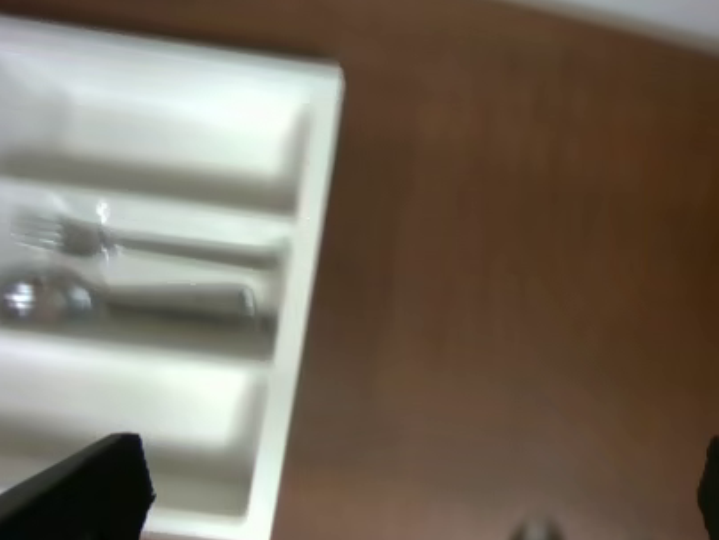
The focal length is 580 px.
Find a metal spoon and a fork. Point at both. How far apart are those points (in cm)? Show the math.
Metal spoon: at (50, 296), depth ≈ 42.9 cm
Fork: at (61, 234), depth ≈ 43.9 cm
Difference in the image plane ≈ 4.7 cm
Depth difference = 43.9 - 42.9 = 1.0 cm
Total distance = sqrt(difference in the image plane^2 + depth difference^2) = sqrt(4.7^2 + 1.0^2) = 4.8 cm
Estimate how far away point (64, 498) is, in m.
0.074
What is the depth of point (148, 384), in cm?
43.0
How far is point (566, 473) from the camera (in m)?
0.444
